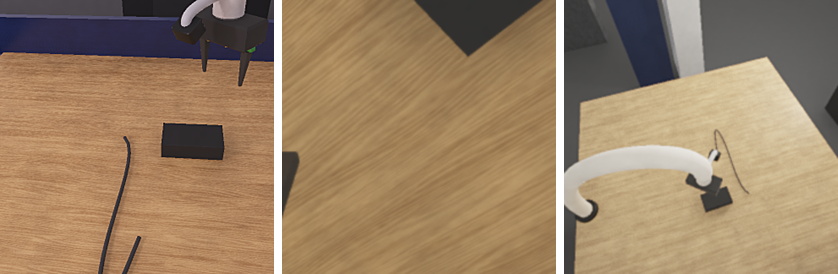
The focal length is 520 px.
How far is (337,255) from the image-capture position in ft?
1.234

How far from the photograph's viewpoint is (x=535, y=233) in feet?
1.147

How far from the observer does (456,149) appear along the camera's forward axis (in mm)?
315

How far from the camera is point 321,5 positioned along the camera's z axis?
0.876ft

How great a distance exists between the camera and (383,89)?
0.294m

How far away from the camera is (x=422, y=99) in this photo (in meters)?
0.296

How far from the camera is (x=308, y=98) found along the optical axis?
0.301 metres

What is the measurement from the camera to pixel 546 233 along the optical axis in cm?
34.9

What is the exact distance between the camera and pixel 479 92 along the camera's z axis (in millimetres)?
290
